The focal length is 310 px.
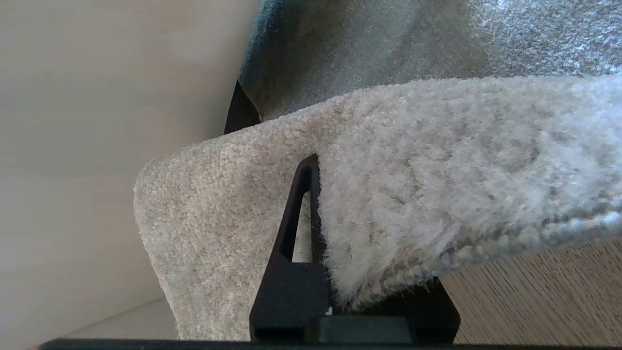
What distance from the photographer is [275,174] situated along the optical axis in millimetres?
152

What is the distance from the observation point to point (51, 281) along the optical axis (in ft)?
1.213

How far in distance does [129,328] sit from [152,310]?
50 mm

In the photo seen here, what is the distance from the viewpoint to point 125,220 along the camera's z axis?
14.01 inches

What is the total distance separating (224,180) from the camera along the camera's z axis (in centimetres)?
16.4

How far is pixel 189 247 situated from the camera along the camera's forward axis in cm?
17.2

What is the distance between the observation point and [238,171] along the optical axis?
0.524 ft

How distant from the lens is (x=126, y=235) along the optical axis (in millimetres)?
378

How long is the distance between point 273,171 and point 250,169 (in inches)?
0.52

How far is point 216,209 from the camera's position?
166 millimetres

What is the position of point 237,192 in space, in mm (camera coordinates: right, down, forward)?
(-38, 8, 160)

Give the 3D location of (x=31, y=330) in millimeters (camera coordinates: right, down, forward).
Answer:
(-398, 218, 446)

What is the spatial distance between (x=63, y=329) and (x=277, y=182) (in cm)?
57.3

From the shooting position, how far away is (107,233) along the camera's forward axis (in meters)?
0.355

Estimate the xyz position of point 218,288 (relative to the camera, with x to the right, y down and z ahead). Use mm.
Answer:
(-47, 55, 157)
